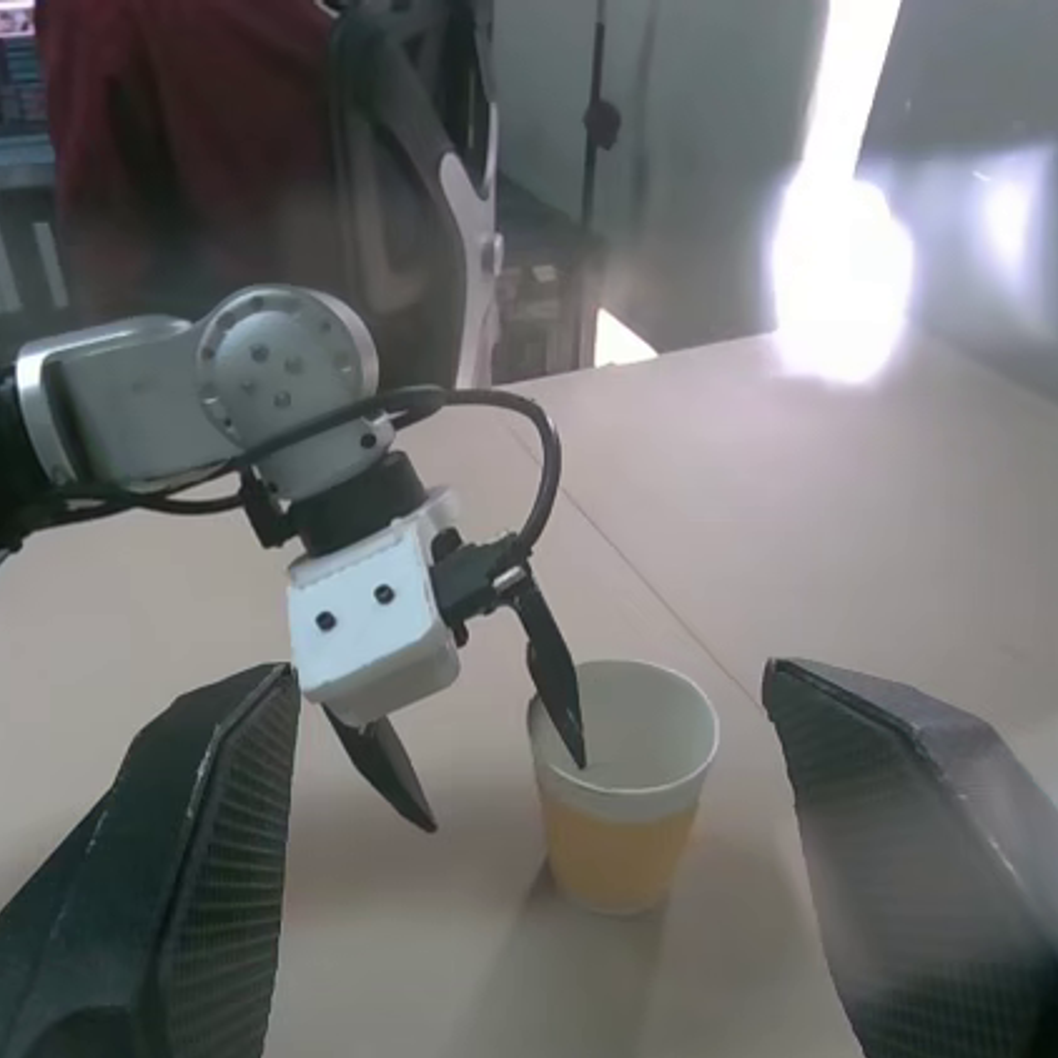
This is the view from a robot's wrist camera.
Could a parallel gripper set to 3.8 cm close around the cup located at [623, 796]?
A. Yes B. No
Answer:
B. No
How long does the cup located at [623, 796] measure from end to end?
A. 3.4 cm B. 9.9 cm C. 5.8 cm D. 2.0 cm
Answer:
B. 9.9 cm
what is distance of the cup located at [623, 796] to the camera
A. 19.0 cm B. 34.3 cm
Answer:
B. 34.3 cm
